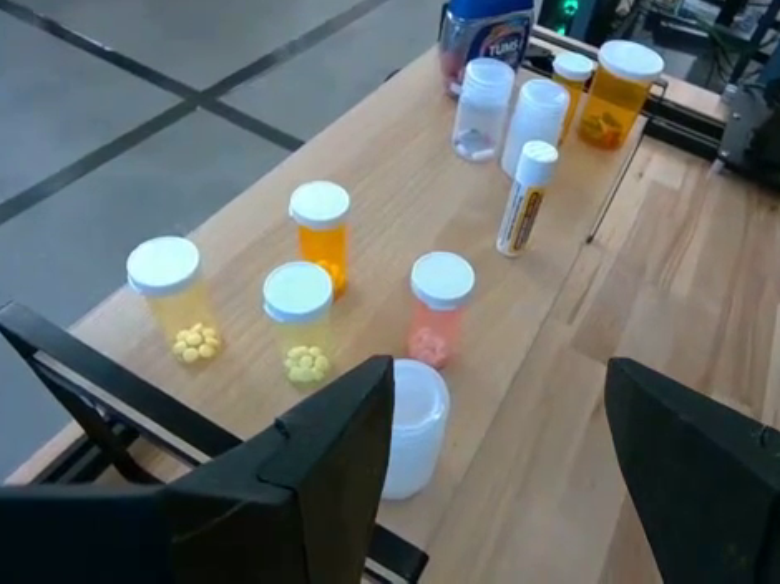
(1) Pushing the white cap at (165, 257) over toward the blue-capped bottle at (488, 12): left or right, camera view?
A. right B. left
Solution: A
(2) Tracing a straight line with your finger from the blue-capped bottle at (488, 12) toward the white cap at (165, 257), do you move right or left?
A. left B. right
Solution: A
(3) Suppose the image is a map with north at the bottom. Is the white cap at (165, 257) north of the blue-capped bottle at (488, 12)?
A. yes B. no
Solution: A
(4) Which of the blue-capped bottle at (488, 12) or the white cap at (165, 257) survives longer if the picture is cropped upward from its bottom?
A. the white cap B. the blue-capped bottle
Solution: B
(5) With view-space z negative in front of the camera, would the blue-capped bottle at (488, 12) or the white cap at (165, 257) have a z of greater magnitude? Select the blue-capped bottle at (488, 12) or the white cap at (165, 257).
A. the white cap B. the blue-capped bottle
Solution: B
